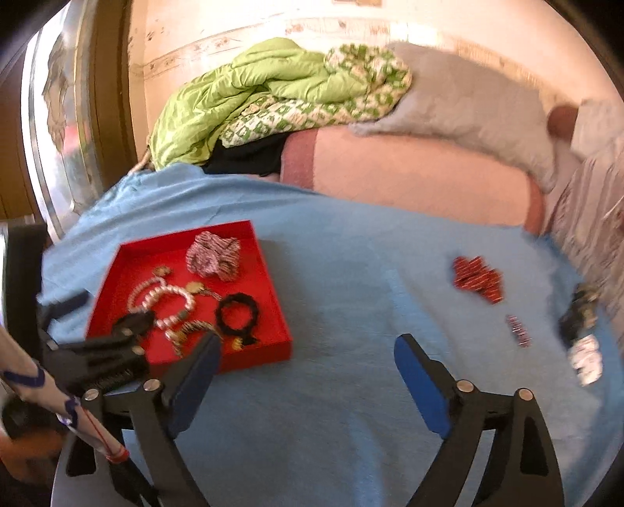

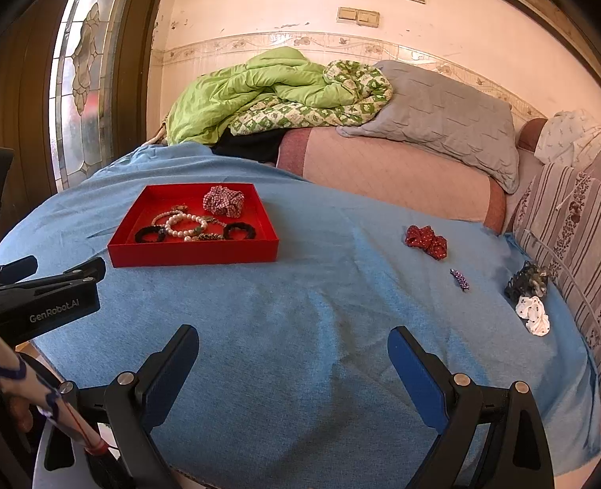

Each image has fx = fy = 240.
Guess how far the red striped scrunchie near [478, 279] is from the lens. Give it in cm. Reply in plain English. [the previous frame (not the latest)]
The image puts the red striped scrunchie near [478, 279] at a depth of 29 centimetres.
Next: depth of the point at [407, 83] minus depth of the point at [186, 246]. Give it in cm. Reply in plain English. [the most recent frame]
Compared with the point at [186, 246], the point at [407, 83] is farther from the lens by 35 centimetres.
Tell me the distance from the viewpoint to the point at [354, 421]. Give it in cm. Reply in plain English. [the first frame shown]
The distance between the camera and the point at [354, 421] comes out to 18 centimetres.
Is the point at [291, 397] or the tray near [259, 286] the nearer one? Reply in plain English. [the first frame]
Weighing the point at [291, 397] against the tray near [259, 286] for camera distance, the nearer is the point at [291, 397].
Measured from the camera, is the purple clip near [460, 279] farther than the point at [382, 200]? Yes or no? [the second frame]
No
